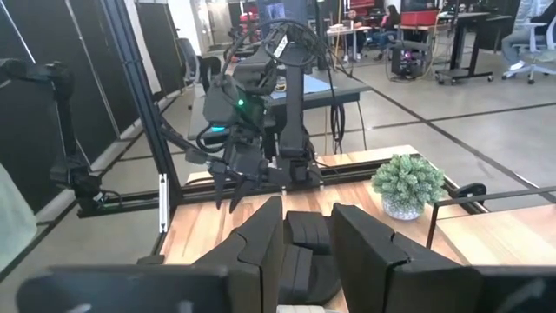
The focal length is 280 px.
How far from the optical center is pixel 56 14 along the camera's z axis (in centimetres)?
278.7

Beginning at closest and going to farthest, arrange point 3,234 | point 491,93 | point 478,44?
point 3,234 → point 491,93 → point 478,44

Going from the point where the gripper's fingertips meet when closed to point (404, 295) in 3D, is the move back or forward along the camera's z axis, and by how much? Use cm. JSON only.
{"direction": "back", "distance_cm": 5.6}

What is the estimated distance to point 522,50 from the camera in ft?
13.863

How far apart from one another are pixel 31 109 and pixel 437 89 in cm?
506.1

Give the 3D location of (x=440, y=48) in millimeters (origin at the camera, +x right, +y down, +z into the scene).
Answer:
(2955, -2031, 5137)

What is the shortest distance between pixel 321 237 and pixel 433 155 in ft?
8.249

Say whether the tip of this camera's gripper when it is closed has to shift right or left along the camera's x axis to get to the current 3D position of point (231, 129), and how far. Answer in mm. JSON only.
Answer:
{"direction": "left", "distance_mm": 94}

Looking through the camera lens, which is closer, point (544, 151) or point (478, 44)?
point (544, 151)

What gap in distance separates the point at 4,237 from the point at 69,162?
1.951 m

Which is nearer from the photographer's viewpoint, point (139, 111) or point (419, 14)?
point (139, 111)

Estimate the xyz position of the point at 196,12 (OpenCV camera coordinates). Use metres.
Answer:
(-1.336, -2.353, 4.509)

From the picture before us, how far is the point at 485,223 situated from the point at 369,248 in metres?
0.458

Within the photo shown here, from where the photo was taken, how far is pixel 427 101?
13.088ft

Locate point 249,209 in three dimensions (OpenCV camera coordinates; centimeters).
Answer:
(-8.0, 13.8, 75.4)

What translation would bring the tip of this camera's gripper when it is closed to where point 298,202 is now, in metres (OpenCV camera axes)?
(0.040, 0.099, 0.654)

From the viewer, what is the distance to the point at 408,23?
510.6 cm

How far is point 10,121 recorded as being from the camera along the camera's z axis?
2176 millimetres

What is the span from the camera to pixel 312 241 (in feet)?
1.834

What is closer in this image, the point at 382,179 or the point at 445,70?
the point at 382,179

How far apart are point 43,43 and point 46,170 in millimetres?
1205

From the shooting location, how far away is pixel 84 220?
227.6 cm

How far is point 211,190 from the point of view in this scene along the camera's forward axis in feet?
2.732

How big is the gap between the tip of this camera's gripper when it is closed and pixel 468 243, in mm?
390

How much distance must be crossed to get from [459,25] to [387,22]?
1317mm

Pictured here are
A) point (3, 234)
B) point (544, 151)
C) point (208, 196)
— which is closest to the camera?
point (208, 196)

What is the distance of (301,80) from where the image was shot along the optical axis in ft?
2.333
